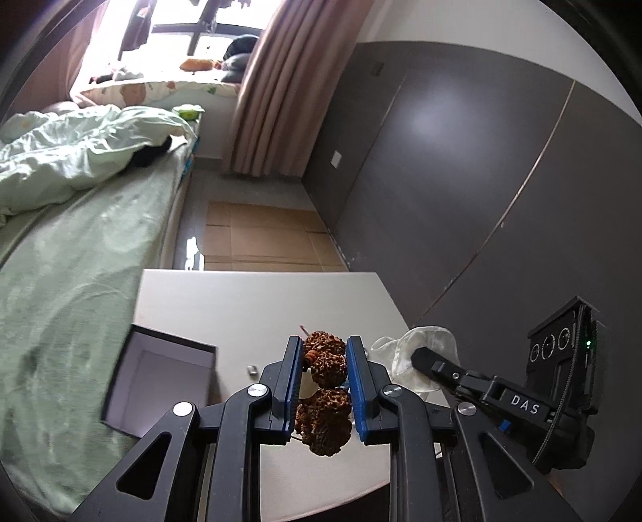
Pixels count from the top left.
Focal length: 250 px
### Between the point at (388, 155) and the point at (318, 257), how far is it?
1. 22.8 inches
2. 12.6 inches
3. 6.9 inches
1

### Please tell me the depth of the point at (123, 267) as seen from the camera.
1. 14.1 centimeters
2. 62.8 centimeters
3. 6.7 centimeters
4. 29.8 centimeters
4

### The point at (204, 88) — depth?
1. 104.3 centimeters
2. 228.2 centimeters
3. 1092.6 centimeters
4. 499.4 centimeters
1

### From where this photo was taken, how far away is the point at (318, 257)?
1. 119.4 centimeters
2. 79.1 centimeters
1

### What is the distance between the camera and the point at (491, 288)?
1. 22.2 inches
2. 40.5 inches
1

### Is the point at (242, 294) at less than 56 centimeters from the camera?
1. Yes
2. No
1

